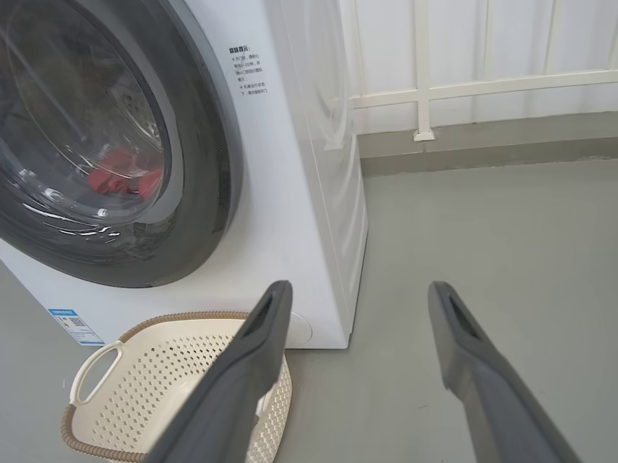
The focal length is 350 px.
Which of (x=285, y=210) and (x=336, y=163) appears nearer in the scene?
(x=285, y=210)

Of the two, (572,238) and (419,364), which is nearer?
(419,364)

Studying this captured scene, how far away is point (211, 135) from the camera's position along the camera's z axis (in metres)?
0.38

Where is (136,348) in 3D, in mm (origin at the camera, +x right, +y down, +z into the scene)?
(-289, 198, 610)

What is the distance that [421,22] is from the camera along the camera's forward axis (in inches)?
40.10

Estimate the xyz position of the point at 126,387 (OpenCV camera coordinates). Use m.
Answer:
(-0.295, 0.254, 0.588)

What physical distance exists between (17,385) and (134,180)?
22.25 inches

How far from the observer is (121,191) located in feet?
2.01

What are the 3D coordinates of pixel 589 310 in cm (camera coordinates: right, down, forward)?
(50.5, 14.4, 55.3)

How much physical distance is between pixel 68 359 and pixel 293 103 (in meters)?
0.79

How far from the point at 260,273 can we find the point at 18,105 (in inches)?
17.83

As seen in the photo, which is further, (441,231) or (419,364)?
(441,231)

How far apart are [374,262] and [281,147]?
47.7 centimetres

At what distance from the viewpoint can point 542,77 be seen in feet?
3.34

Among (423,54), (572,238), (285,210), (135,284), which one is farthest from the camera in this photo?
(423,54)

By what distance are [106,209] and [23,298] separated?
2.450 feet

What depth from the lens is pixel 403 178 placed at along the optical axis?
1124 mm

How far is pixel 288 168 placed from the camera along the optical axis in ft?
1.41

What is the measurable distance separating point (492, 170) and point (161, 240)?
0.98m

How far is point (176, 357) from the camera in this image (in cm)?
64.9

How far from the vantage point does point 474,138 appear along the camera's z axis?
1.09m

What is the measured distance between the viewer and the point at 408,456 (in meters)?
0.45

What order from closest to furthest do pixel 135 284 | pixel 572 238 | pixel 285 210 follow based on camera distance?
pixel 285 210 → pixel 135 284 → pixel 572 238
